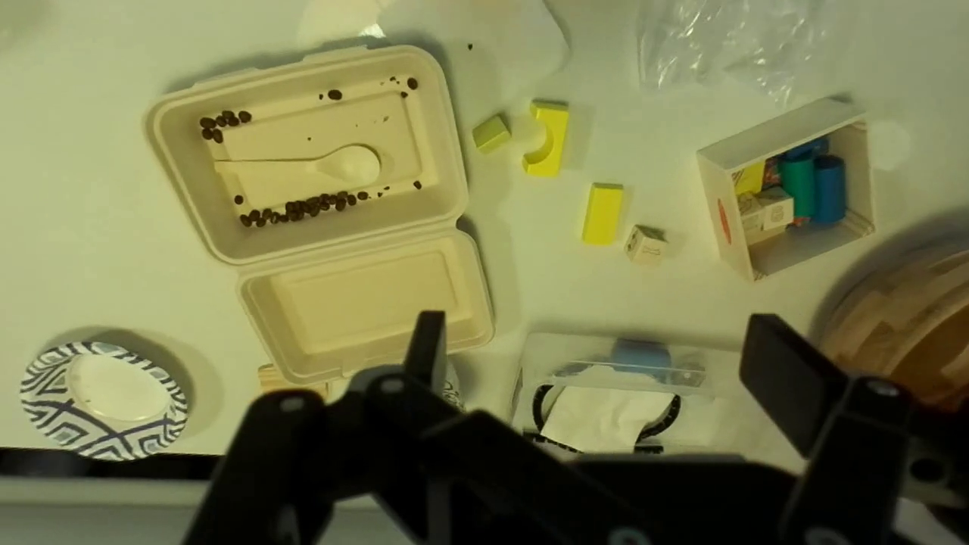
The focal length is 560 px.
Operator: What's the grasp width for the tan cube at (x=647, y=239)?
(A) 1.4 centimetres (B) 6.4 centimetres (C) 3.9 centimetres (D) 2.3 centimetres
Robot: (C) 3.9 centimetres
